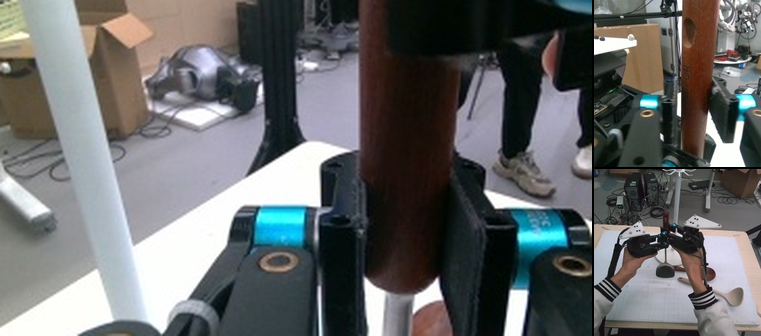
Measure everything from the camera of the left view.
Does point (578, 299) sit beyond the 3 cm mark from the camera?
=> yes
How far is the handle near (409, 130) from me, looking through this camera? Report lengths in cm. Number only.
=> 8
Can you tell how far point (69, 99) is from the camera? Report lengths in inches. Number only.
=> 8
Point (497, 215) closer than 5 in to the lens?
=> yes
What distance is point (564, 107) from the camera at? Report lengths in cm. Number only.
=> 253
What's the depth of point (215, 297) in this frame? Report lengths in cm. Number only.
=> 7
